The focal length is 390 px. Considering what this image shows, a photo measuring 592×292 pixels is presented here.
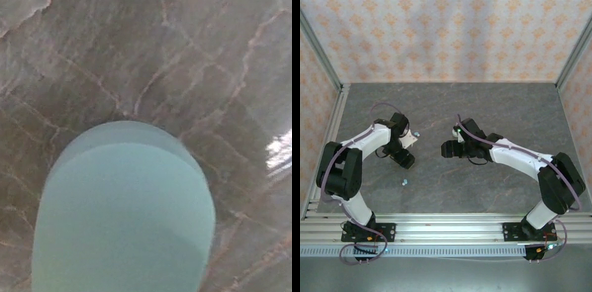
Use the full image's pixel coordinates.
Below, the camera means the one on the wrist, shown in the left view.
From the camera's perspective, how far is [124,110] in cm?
10.1

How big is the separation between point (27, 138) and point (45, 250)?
3.2cm

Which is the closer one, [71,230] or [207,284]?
[71,230]

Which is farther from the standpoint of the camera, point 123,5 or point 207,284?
point 207,284

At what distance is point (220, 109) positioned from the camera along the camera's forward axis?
103 mm

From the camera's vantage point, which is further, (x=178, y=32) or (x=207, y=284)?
(x=207, y=284)

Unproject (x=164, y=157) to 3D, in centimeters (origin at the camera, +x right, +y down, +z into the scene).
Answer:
(0.4, 0.2, 8.0)

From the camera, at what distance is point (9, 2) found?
9.1 centimetres

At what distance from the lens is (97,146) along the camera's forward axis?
0.080m

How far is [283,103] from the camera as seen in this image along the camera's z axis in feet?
0.339

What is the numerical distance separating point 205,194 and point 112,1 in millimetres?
49

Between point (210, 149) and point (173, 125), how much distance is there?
0.47 inches

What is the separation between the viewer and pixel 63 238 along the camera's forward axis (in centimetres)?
8.4

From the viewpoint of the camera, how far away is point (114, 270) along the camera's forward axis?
8.7 cm

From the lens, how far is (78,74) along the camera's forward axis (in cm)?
9.7

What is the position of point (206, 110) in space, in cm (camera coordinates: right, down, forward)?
(1.5, -0.9, 10.3)

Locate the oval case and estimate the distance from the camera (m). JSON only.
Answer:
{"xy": [122, 236], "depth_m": 0.085}

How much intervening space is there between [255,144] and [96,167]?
0.157 ft
